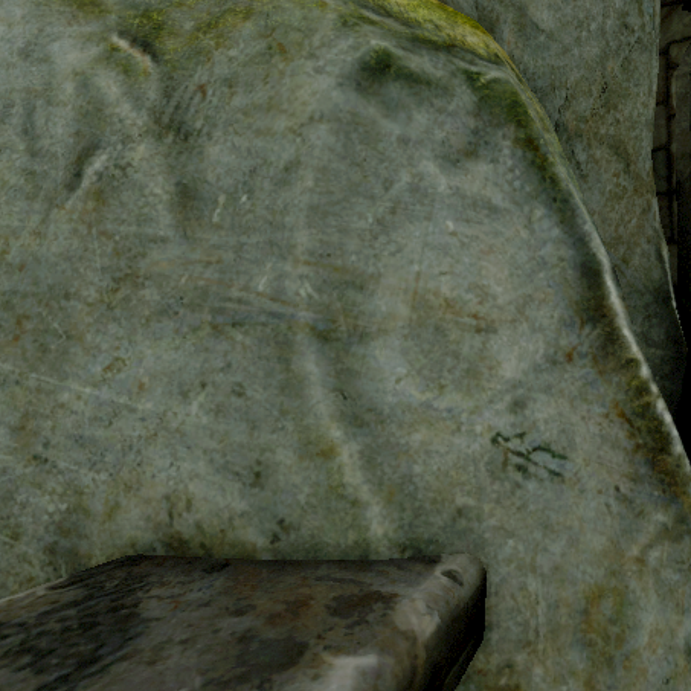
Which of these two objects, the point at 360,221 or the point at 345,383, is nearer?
the point at 345,383

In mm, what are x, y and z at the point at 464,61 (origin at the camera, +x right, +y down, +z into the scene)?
(298, -686, 1242)

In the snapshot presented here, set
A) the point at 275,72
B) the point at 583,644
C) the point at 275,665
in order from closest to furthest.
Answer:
the point at 275,665, the point at 583,644, the point at 275,72

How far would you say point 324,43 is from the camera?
122cm

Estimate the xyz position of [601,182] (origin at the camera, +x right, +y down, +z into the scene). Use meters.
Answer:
(1.09, -0.68, 2.05)

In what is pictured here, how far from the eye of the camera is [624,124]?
6.75 ft

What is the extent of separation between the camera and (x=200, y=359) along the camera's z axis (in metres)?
1.12

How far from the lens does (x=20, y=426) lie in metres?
1.17

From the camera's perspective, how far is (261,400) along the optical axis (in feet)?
3.52

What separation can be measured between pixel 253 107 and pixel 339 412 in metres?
0.75

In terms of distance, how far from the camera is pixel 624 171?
2.08 meters

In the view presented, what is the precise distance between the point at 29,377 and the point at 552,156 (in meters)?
1.35

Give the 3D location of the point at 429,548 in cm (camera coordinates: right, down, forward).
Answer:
(18, 42, 97)

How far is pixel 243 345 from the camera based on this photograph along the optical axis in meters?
1.11

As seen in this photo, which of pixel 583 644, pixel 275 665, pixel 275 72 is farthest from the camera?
pixel 275 72

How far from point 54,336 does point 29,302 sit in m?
0.10

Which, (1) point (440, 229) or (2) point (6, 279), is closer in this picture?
(1) point (440, 229)

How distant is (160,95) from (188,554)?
3.52ft

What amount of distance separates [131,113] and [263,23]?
384 millimetres

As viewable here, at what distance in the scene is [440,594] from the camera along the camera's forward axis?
2.61 feet

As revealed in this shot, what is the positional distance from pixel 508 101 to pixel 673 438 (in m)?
0.92

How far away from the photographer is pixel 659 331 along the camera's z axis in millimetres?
2213

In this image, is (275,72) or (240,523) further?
(275,72)
